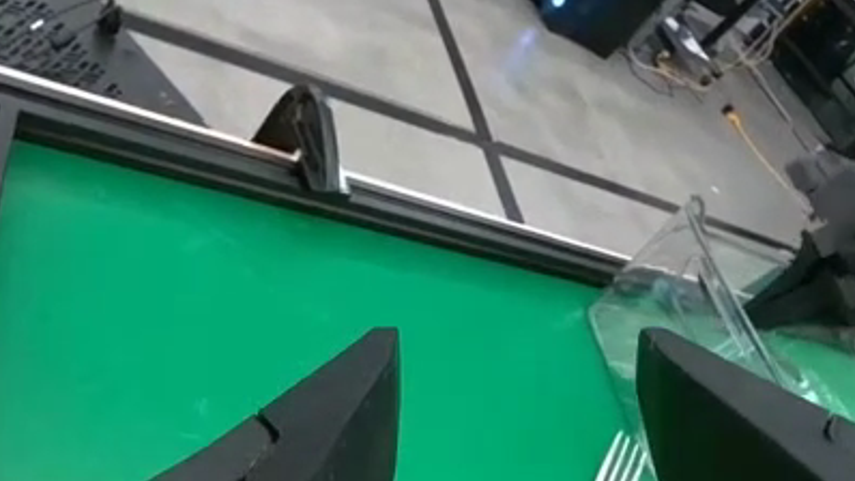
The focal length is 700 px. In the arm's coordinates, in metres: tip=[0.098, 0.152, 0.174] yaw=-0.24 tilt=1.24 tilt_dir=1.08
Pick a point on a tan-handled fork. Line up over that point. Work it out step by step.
Tan-handled fork: at (624, 464)
Going straight down, the gripper lands: below the image
Offset right in the image ~ 0.233 m
Offset up in the image ~ 0.135 m
Image right, in the arm's axes = (cos(yaw), sin(yaw)) = (cos(-0.24), sin(-0.24)) = (0.971, -0.238)
Image up, in the arm's axes = (-sin(yaw), cos(yaw)) = (0.238, 0.971)
Move = offset right * image right + offset up * image up = 0.233 * (0.971, -0.238) + 0.135 * (0.238, 0.971) = (0.258, 0.076) m
Target = tip + move = (0.098, 0.152) + (0.258, 0.076) = (0.356, 0.228) m
Length of the move = sqrt(0.258**2 + 0.076**2) = 0.269 m
Lined up already (within 0.02 m)? 0.269 >= 0.02, so no
